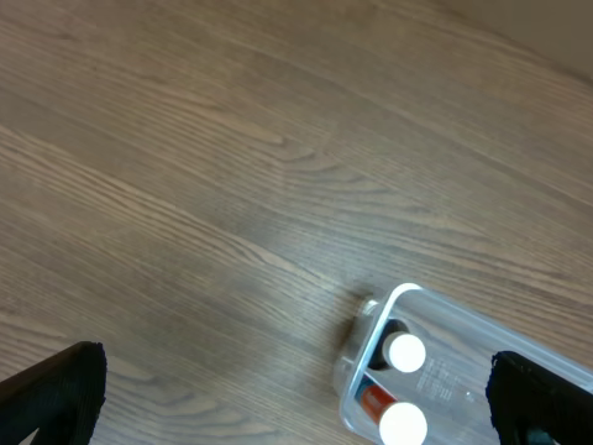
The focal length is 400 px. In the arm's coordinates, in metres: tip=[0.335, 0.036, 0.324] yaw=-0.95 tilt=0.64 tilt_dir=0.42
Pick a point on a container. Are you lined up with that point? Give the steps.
Container: pixel (461, 385)
Going straight down, the gripper lands at: (248, 307)
Gap right in the image ~ 0.232 m
Gap up in the image ~ -0.081 m
Image right, in the arm's axes = (cos(yaw), sin(yaw)) = (cos(-0.95), sin(-0.95)) = (0.582, -0.813)
Image up, in the arm's axes = (-sin(yaw), cos(yaw)) = (0.813, 0.582)
Move = gap right * image right + gap up * image up = 0.232 * (0.582, -0.813) + (-0.081) * (0.813, 0.582) = (0.069, -0.236) m
New position = tip + move = (0.335, 0.036) + (0.069, -0.236) = (0.404, -0.200) m
Length of the move = sqrt(0.069**2 + (-0.236)**2) = 0.246 m
Lined up (within 0.02 m)? 0.246 >= 0.02, so no
